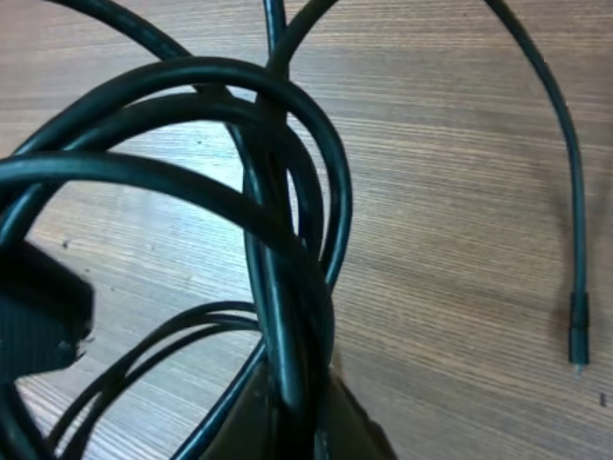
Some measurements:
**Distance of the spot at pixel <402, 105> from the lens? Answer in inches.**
about 12.1in

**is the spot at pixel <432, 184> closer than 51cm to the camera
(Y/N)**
Y

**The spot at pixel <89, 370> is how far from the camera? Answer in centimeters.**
about 38.8cm

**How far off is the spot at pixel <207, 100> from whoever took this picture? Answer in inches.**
about 3.4in

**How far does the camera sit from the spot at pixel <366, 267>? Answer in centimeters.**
about 30.2cm

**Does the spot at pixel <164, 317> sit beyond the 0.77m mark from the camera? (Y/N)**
N

